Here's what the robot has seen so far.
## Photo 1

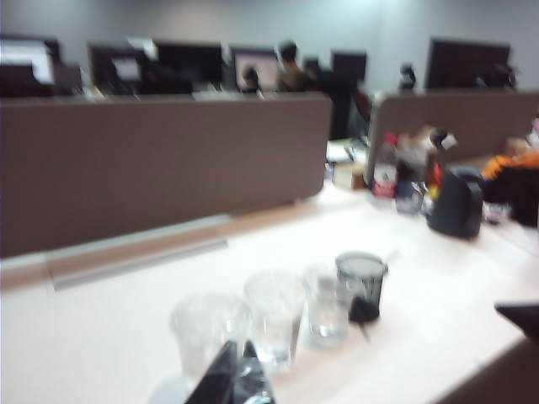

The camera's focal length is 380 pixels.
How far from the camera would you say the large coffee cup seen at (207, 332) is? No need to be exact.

Close to 418 millimeters.

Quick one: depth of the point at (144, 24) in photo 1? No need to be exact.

About 4336 millimeters.

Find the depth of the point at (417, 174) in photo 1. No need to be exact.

Roughly 1257 millimeters.

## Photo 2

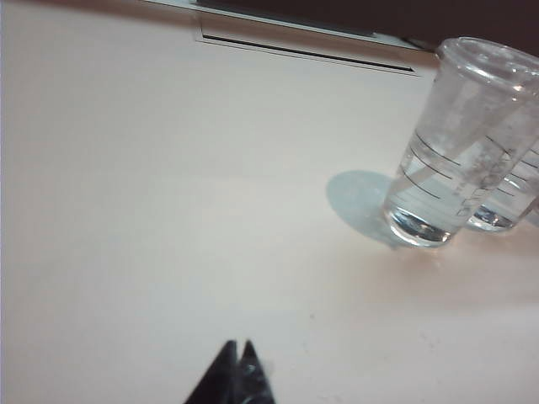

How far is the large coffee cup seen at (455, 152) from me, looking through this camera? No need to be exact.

The camera is 243 millimeters from the large coffee cup seen at (455, 152).

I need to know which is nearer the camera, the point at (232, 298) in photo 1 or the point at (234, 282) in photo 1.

That would be the point at (232, 298) in photo 1.

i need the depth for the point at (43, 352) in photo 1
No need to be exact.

That's 578 millimeters.

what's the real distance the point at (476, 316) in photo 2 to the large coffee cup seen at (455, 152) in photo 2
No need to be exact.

Looks like 124 millimeters.

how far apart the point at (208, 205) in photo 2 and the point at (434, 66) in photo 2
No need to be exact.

Around 633 millimeters, point to point.

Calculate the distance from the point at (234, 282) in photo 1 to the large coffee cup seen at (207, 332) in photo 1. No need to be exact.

Around 359 millimeters.

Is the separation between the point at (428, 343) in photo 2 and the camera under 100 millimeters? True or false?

False.

